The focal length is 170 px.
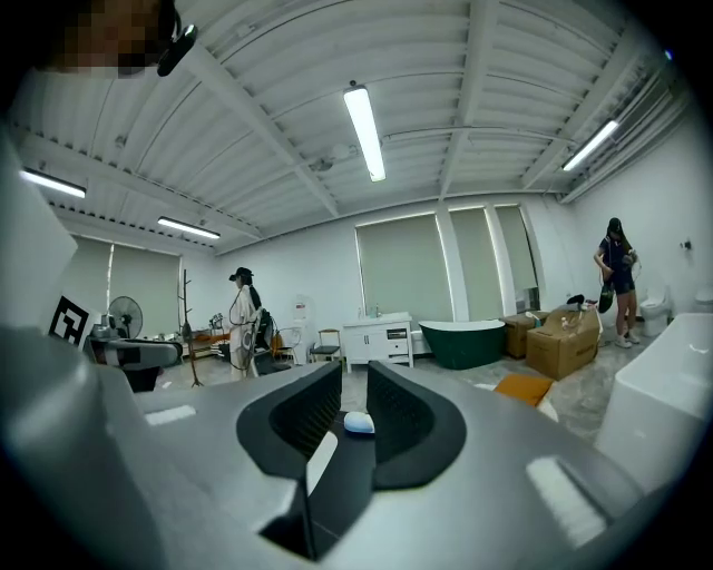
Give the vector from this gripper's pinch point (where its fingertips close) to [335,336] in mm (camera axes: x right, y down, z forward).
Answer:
(-262, 872, 2487)

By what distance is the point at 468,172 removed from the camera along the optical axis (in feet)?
6.724

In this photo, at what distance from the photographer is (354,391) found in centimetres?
179.1

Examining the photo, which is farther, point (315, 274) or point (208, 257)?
point (208, 257)

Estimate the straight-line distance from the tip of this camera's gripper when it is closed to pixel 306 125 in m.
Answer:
2.022

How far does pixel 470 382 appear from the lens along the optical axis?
59.01 inches

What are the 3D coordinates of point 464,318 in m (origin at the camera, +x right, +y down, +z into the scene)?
(1.803, 0.655, 2.415)

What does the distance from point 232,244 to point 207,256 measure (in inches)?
37.48

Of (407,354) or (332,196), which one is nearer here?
(407,354)

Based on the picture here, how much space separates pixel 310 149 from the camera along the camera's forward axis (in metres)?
1.624

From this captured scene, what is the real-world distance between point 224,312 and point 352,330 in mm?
3595

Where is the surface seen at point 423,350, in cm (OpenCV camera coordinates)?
(114.8, 115.8, 249.4)

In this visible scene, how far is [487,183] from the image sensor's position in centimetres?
219.2

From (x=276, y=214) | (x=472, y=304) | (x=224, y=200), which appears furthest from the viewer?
(x=276, y=214)

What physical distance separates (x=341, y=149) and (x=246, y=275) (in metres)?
1.599

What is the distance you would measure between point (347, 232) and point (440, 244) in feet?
5.645

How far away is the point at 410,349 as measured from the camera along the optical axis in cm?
215.9

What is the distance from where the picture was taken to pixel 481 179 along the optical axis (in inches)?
86.09

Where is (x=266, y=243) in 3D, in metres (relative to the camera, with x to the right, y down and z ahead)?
(-1.963, -0.809, 3.578)

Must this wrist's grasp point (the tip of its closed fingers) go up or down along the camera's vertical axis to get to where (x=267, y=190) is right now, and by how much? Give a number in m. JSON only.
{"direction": "up", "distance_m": 1.360}

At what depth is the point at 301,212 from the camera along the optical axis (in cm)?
296.8

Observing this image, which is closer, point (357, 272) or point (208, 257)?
point (357, 272)

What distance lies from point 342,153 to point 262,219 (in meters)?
2.244

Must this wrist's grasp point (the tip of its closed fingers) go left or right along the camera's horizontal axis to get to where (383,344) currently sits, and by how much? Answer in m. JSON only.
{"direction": "right", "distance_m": 0.440}

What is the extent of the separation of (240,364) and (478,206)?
414.3cm

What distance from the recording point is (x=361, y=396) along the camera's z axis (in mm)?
1658

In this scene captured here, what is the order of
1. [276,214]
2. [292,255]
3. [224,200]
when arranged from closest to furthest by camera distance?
[224,200], [276,214], [292,255]
